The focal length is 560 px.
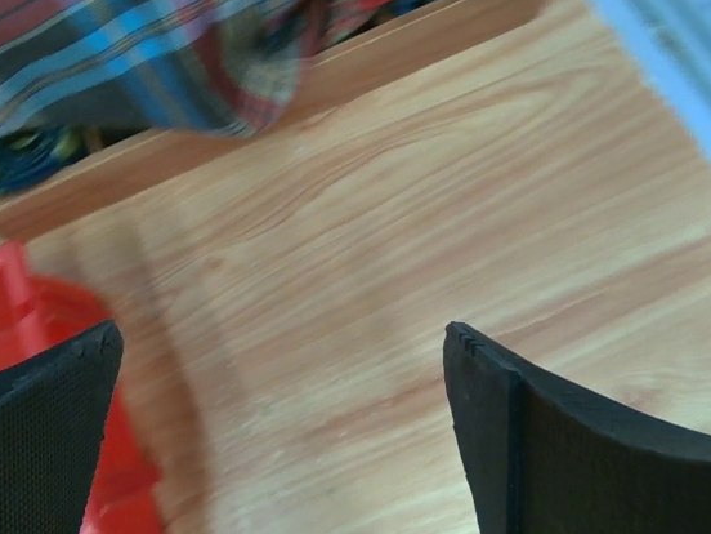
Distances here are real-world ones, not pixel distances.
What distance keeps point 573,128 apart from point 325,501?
0.240m

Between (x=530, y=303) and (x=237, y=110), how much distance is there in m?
0.176

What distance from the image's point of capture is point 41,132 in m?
0.275

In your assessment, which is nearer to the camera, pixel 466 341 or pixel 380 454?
pixel 466 341

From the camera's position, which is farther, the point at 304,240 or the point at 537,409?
the point at 304,240

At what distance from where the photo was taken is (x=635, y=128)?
310 millimetres

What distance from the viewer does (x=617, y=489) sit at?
70 mm

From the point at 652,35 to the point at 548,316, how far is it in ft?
0.614

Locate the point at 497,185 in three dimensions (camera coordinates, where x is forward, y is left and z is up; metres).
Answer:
(0.311, -0.077, 0.045)

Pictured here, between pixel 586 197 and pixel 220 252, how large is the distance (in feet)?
0.666

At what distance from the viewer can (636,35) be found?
33.9 centimetres

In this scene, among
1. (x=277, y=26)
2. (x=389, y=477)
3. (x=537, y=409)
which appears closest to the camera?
(x=537, y=409)

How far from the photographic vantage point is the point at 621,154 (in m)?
0.308

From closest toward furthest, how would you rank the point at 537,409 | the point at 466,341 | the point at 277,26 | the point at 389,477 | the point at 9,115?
the point at 537,409
the point at 466,341
the point at 9,115
the point at 277,26
the point at 389,477

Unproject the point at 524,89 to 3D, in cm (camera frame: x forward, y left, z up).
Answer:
(32.0, -9.5, 10.0)

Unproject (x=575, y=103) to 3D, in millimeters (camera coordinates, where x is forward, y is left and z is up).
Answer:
(316, -120, 90)

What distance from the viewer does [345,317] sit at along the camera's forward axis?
30.4 centimetres

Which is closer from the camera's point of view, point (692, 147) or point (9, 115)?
point (9, 115)

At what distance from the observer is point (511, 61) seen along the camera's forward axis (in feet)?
1.065

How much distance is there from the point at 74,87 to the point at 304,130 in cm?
13.9

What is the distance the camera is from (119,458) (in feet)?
0.862

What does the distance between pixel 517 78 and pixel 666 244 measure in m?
0.119

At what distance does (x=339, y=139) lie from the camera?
0.325m
